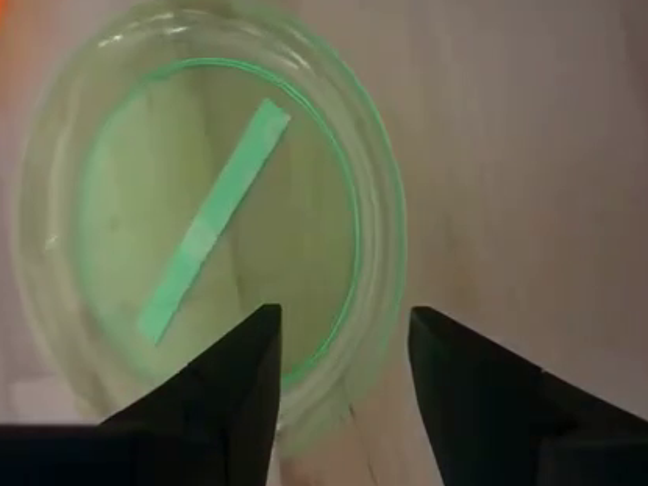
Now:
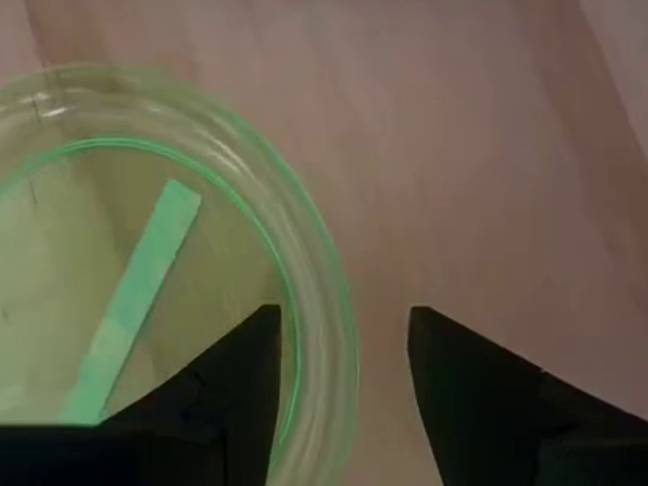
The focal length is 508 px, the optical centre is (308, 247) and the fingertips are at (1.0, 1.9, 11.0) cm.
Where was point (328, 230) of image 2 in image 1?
[394, 153]
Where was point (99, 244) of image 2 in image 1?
[197, 153]
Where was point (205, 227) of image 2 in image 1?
[290, 141]
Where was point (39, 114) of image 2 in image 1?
[164, 31]
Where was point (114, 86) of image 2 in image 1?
[227, 11]
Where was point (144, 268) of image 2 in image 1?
[234, 175]
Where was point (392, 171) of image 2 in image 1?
[459, 104]
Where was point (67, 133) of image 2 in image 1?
[184, 51]
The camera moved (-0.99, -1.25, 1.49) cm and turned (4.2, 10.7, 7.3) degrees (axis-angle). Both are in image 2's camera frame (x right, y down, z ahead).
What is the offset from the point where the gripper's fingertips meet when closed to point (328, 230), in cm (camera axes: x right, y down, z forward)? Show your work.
Same point in image 1: (394, 153)
Lens distortion: small
With the camera's turn undone = (394, 153) rotated by (-4.2, -10.7, -7.3) degrees = (288, 188)
Disparity in y = 188 - 230 = -42 px
Pixels from centre = 188 - 247 = -59 px
Depth = (focal length · move down - pixels from centre · move ahead) / disparity = (508 · (-1.25) - (-59) · 1.49) / (-42) = (-635 - (-87.91)) / (-42) = -547.09 / (-42) = 13.0 cm
Right of the camera = (x - centre x) · depth / focal length = (328 - 308) · 13.0 / 508 = 0.5 cm
Down from the camera = (y - centre y) · depth / focal length = (230 - 247) · 13.0 / 508 = -0.4 cm
From the fingertips = (right, down, depth) - fingertips = (0.5, -0.4, 13.0) - (1.0, 1.9, 11.0) = (-0.5, -2.3, 2.0) cm
Would the fingertips close on that exact spot? no
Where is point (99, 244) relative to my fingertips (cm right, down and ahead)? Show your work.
Same point in image 1: (197, 153)
Lens distortion: small
With the camera's turn undone = (197, 153) rotated by (-4.2, -10.7, -7.3) degrees = (84, 208)
Disparity in y = 208 - 244 = -36 px
Pixels from centre = 208 - 247 = -39 px
Depth = (focal length · move down - pixels from centre · move ahead) / disparity = (508 · (-1.25) - (-39) · 1.49) / (-36) = (-635 - (-58.11)) / (-36) = -576.89 / (-36) = 16.0 cm
Right of the camera = (x - centre x) · depth / focal length = (99 - 308) · 16.0 / 508 = -6.6 cm
Down from the camera = (y - centre y) · depth / focal length = (244 - 247) · 16.0 / 508 = -0.1 cm
From the fingertips = (right, down, depth) - fingertips = (-6.6, -0.1, 16.0) - (1.0, 1.9, 11.0) = (-7.6, -2.0, 5.0) cm
Would the fingertips close on that exact spot? no
